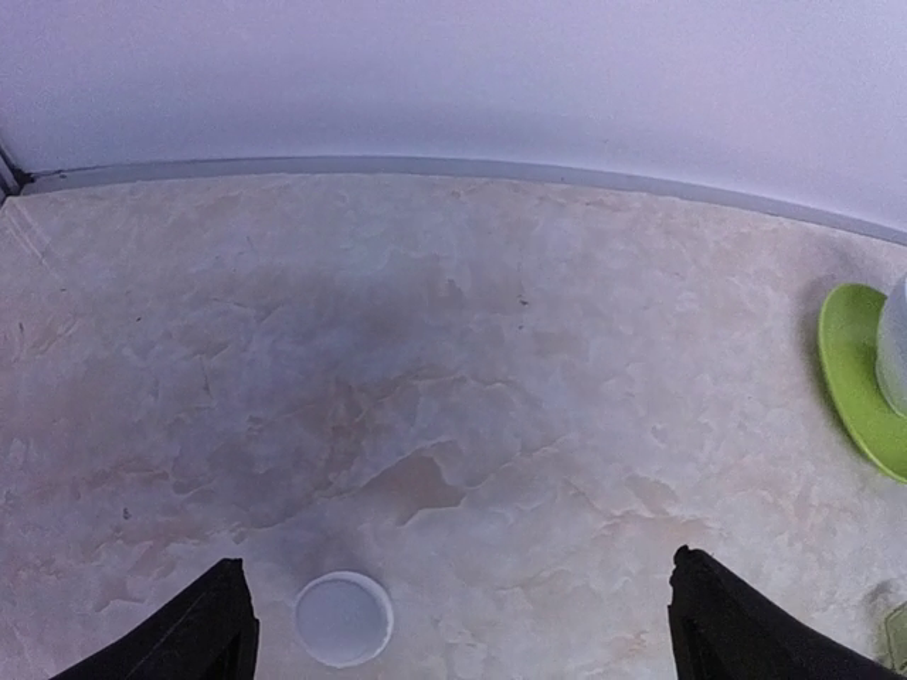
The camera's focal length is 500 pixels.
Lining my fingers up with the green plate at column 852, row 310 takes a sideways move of 11.0 inches to the right.
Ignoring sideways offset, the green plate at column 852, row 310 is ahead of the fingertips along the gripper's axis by 7.6 inches.
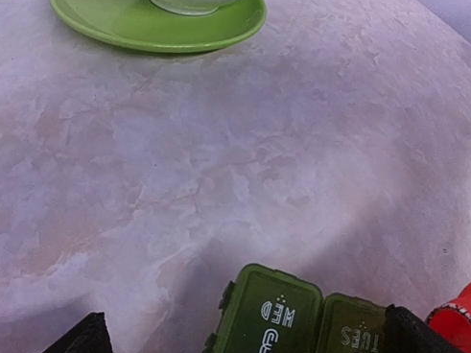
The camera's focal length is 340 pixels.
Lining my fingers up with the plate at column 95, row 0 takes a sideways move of 3.9 inches to the left.
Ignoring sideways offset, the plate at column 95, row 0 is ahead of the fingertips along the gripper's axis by 6.3 inches.
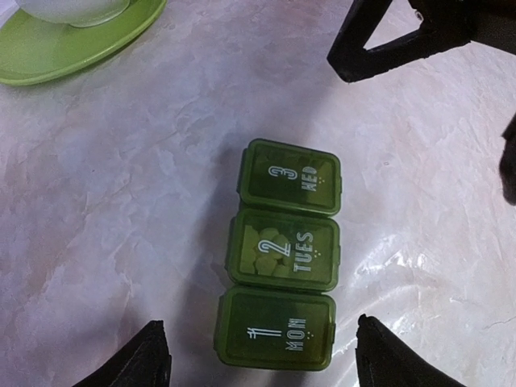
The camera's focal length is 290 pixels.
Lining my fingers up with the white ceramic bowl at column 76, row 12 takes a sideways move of 4.5 inches to the left.
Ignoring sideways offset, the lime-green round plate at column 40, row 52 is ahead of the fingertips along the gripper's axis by 4.4 inches.
